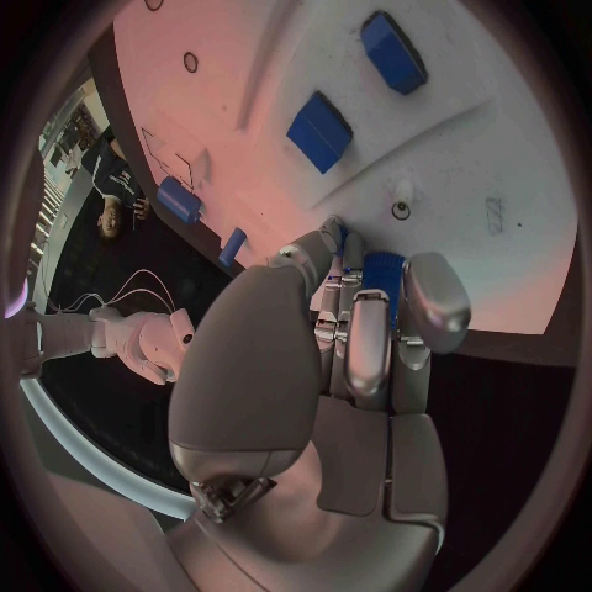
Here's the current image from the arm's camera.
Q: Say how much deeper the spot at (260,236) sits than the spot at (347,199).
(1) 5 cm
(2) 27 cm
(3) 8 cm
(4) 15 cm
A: (3)
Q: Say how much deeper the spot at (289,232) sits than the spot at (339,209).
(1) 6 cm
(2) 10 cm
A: (1)
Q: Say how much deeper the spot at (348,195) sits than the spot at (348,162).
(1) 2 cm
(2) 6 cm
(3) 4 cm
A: (1)
